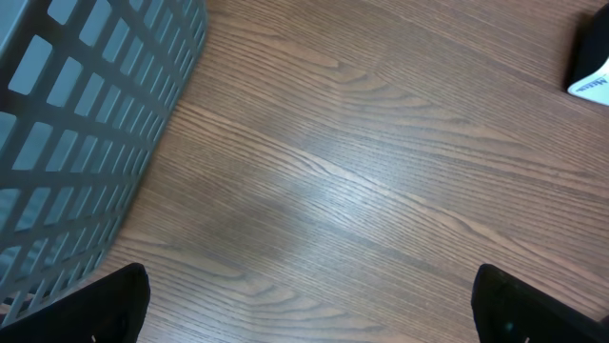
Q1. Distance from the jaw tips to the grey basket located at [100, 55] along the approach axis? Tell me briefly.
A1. Estimated 118 millimetres.

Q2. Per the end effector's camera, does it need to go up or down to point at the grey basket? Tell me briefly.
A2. Should be up.

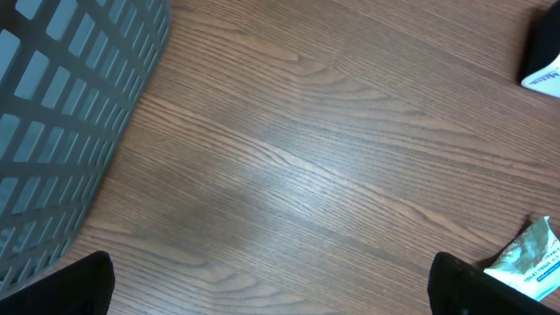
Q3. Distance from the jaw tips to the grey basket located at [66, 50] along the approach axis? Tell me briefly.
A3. Estimated 122 millimetres.

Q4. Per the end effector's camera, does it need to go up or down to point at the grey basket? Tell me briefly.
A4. Should be up.

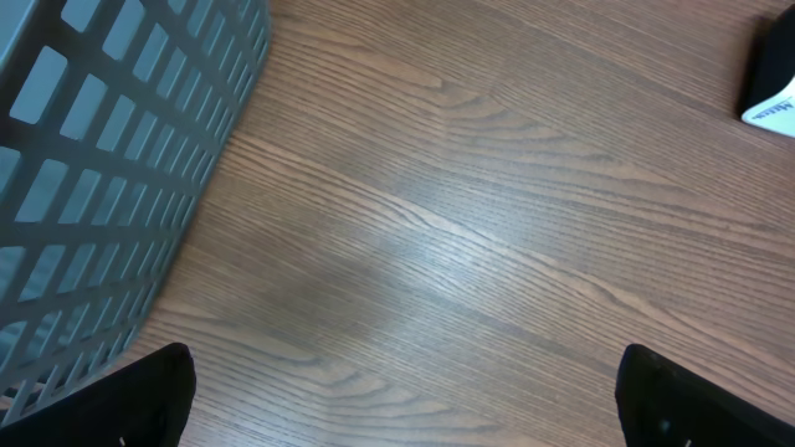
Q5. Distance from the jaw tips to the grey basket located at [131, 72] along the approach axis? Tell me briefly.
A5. Estimated 119 millimetres.

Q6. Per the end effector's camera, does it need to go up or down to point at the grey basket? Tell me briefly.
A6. Should be up.

